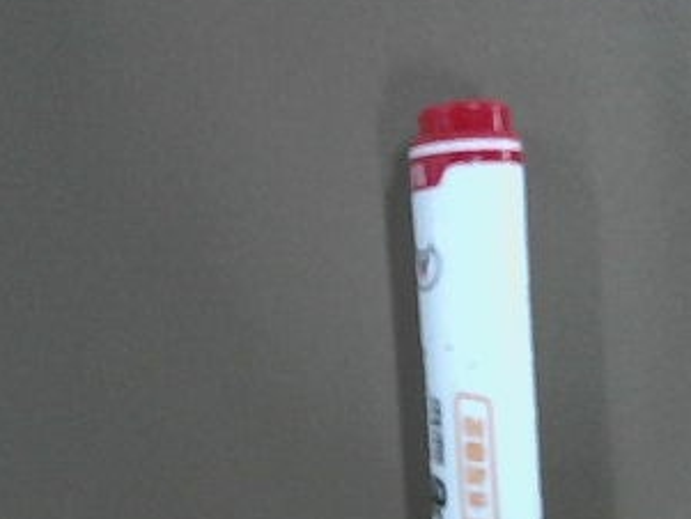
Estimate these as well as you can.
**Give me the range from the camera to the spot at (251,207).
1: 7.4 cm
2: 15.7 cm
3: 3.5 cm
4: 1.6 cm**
2

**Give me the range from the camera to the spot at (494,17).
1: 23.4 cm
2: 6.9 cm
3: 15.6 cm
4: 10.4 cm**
3

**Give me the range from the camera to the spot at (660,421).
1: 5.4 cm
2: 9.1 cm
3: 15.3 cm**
3

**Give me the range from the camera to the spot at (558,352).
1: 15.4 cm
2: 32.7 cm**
1

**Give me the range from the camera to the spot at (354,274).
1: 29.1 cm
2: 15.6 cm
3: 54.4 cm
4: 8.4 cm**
2

